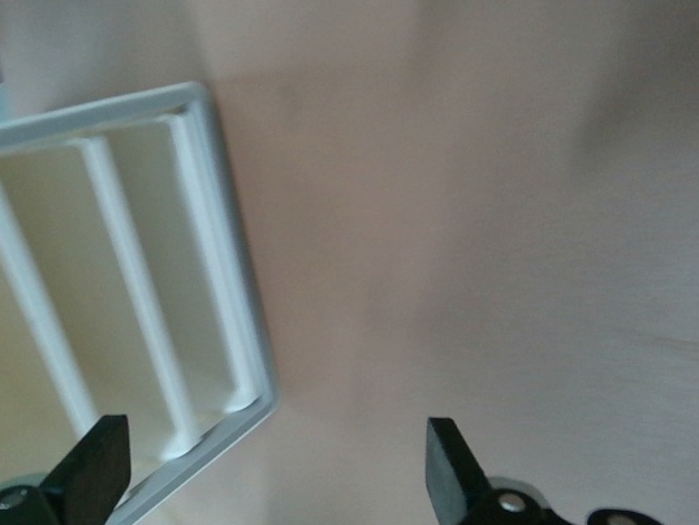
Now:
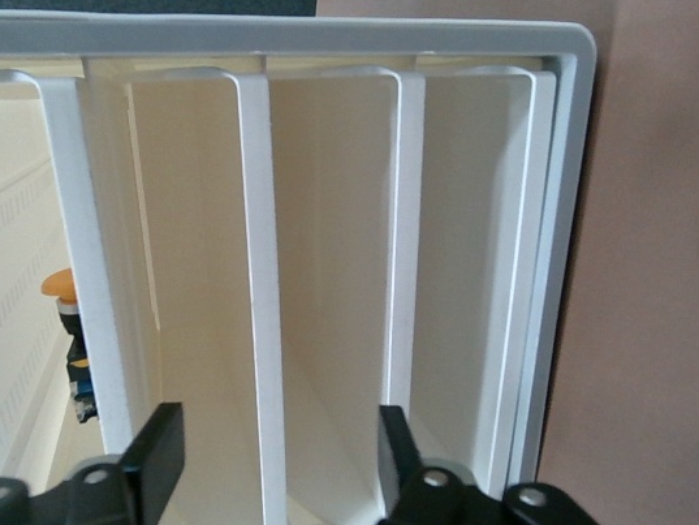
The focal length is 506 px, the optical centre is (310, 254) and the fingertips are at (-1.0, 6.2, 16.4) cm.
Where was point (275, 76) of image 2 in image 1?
out of view
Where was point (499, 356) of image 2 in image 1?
[223, 294]
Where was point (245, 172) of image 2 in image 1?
out of view
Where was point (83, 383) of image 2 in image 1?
out of view
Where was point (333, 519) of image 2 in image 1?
[152, 455]
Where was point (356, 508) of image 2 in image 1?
[165, 440]
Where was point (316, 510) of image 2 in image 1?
[138, 455]
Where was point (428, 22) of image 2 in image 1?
[93, 105]
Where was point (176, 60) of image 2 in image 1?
out of view
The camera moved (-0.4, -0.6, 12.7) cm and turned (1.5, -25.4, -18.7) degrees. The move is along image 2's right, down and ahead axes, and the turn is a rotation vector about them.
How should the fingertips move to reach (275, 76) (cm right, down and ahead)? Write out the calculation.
Same point in image 1: out of view, so can't triangulate
Depth by eye ≈ 19.3 cm
Right of the camera = (x − centre x) × depth / focal length = (275 − 310) × 19.3 / 506 = -1.3 cm
Down from the camera = (y − centre y) × depth / focal length = (76 − 254) × 19.3 / 506 = -6.8 cm
Offset = (right, down, depth) − fingertips = (-1.3, -6.8, 19.3) − (-1.0, 6.2, 16.4) = (-0.3, -13.0, 2.9) cm
Between the fingers? no
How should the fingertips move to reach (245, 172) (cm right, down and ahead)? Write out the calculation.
Same point in image 1: out of view, so can't triangulate
Depth by eye ≈ 19.5 cm
Right of the camera = (x − centre x) × depth / focal length = (245 − 310) × 19.5 / 506 = -2.5 cm
Down from the camera = (y − centre y) × depth / focal length = (172 − 254) × 19.5 / 506 = -3.2 cm
Offset = (right, down, depth) − fingertips = (-2.5, -3.2, 19.5) − (-1.0, 6.2, 16.4) = (-1.5, -9.4, 3.1) cm
Between the fingers? no
